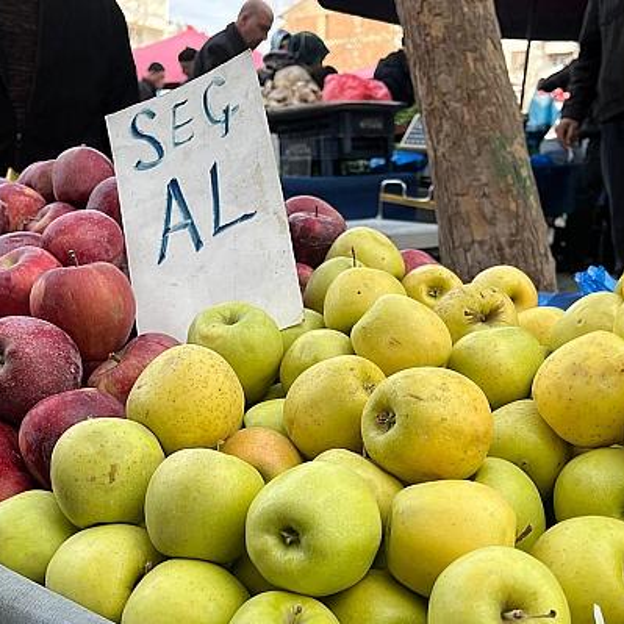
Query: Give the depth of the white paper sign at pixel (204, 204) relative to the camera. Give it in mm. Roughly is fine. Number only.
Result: 895
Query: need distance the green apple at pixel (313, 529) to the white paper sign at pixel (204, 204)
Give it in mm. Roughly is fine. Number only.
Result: 333
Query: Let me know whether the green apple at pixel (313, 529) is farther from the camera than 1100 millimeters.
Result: no
